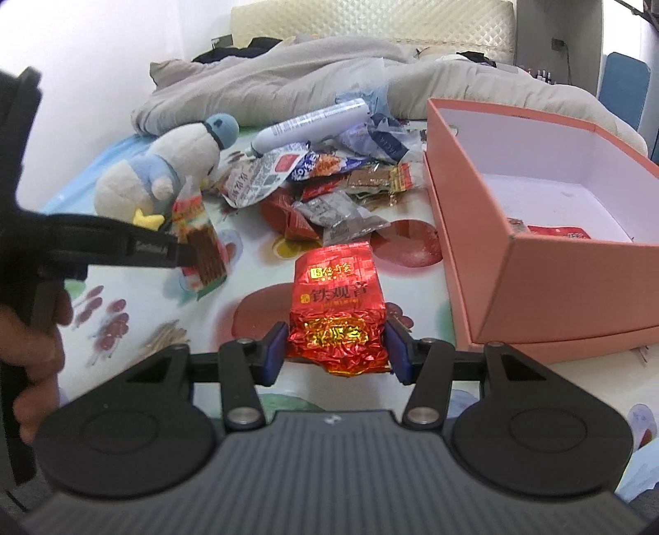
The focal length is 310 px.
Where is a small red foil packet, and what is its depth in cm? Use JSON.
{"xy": [337, 309], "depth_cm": 14.8}
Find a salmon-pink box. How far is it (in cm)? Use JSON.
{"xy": [557, 298], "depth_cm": 14.2}
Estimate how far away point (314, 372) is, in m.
0.212
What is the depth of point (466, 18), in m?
1.310
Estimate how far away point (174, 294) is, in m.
0.283
